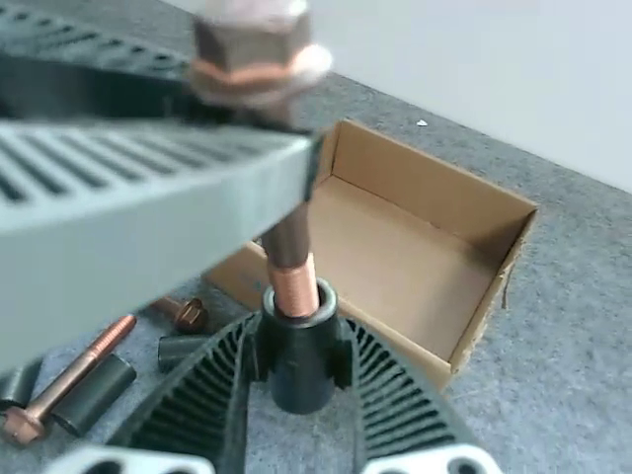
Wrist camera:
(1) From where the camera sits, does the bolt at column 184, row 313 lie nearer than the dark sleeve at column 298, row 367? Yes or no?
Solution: No
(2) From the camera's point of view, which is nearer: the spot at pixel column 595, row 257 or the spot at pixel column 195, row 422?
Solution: The spot at pixel column 195, row 422
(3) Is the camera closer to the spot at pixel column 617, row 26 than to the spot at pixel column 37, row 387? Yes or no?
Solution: No
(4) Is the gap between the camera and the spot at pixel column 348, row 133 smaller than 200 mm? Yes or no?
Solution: No
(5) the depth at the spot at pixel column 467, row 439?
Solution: Roughly 80 mm
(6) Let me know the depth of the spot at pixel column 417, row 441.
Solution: Roughly 80 mm
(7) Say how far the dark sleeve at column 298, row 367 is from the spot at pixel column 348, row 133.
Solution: Roughly 253 mm
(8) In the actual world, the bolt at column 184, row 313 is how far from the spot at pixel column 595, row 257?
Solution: Roughly 305 mm
